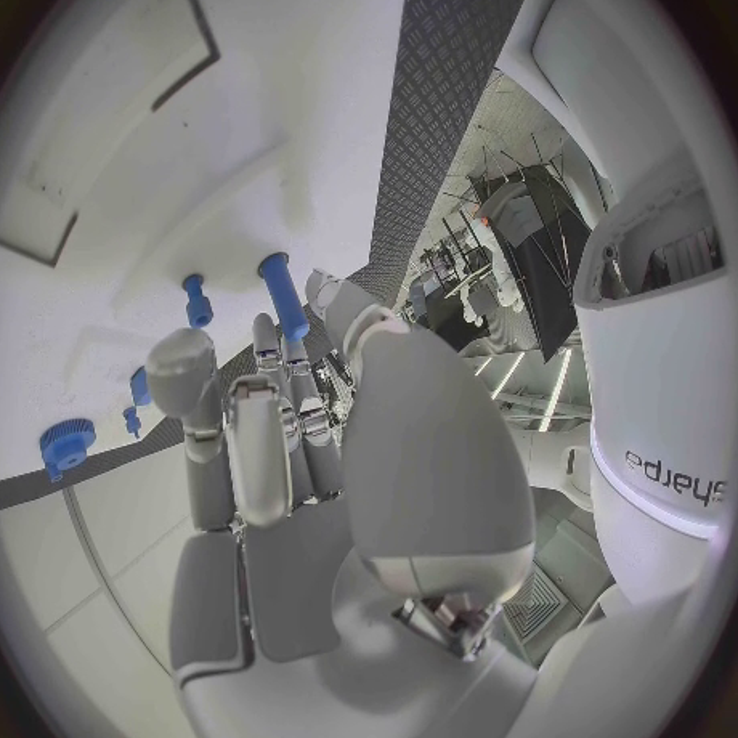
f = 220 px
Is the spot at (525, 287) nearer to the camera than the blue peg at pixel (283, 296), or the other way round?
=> Looks like the blue peg at pixel (283, 296).
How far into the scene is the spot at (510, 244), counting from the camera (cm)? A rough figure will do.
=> Maybe 162 centimetres.
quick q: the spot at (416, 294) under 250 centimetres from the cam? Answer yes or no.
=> Yes
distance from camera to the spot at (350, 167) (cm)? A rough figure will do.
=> Approximately 10 centimetres.
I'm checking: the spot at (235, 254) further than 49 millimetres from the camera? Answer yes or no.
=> Yes
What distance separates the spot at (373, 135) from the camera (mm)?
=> Its depth is about 87 millimetres.
